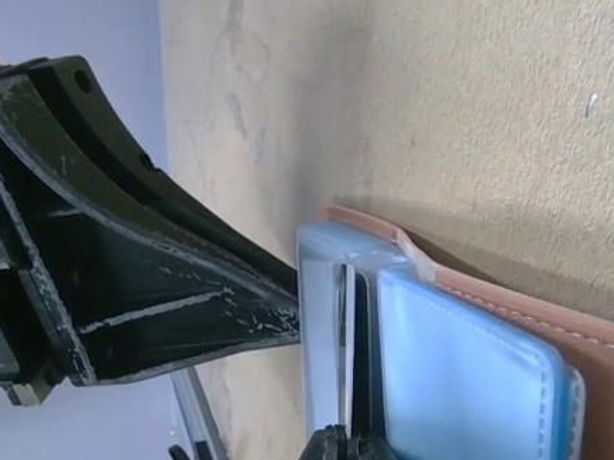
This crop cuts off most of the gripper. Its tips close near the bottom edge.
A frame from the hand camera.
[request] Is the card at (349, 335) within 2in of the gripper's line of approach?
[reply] Yes
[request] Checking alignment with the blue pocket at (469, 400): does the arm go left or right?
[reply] Right
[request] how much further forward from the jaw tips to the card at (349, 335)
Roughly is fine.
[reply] 2cm
